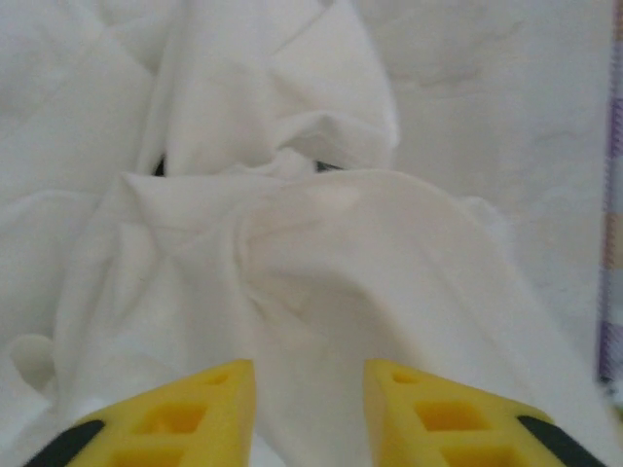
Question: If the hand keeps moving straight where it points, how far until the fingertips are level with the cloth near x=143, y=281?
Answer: It's 6.1 centimeters.

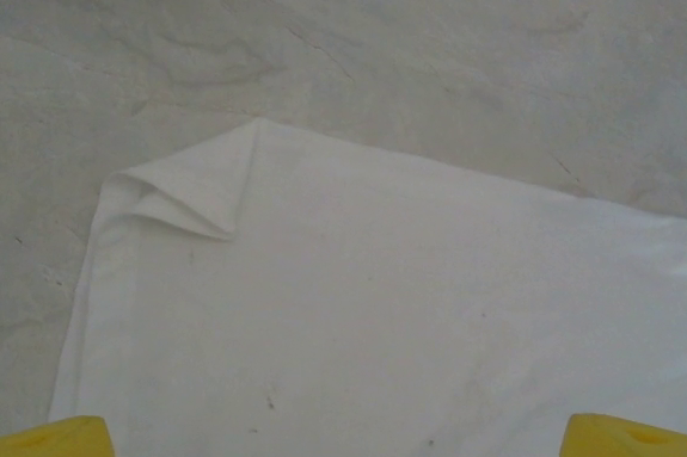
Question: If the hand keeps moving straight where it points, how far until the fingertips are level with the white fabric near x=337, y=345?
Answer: It's 12.5 centimeters.

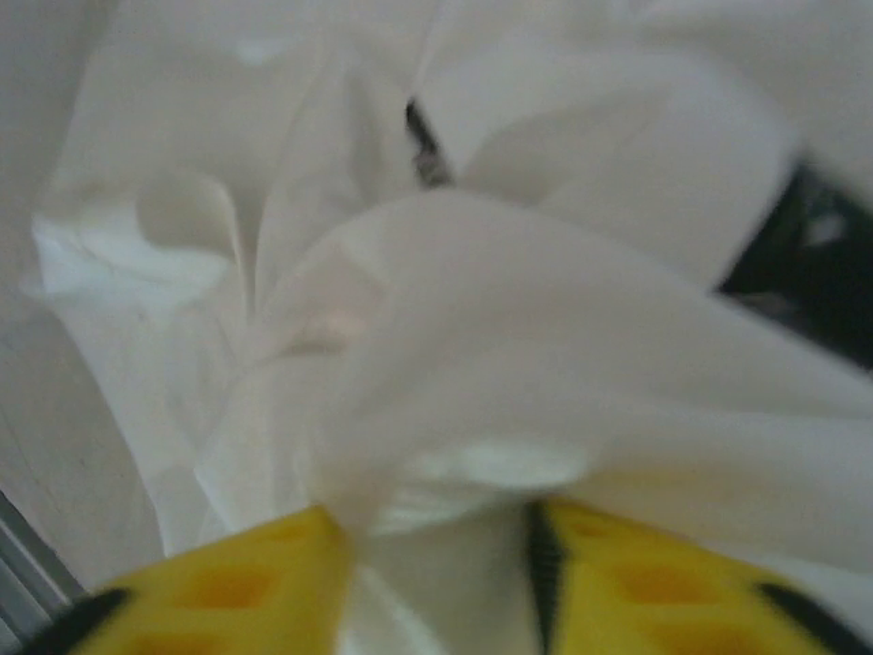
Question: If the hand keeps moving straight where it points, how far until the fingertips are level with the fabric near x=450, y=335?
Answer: It's 1.6 centimeters.

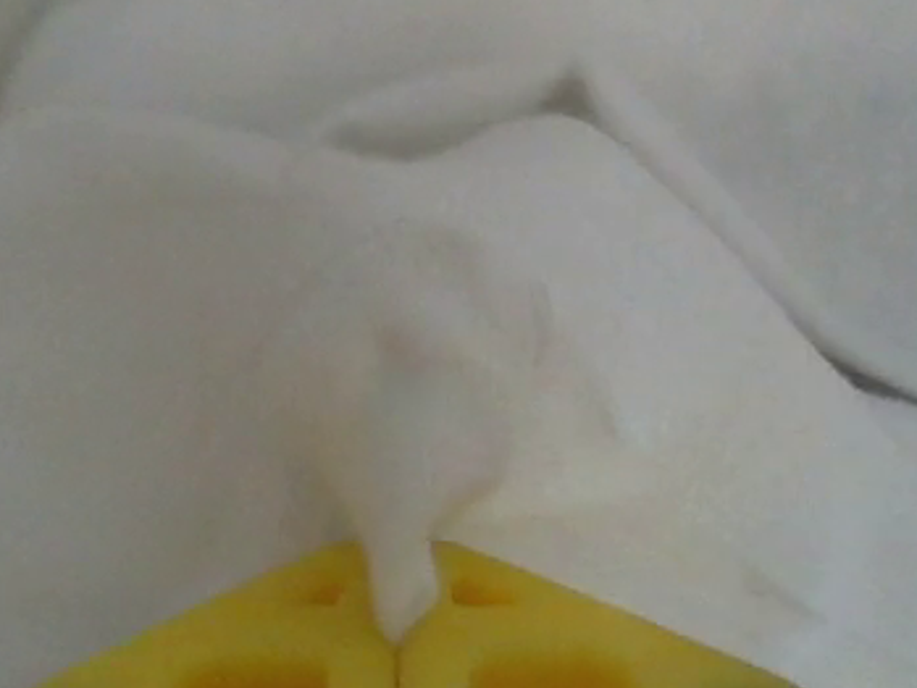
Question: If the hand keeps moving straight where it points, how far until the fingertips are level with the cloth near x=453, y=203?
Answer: It's 6.0 centimeters.

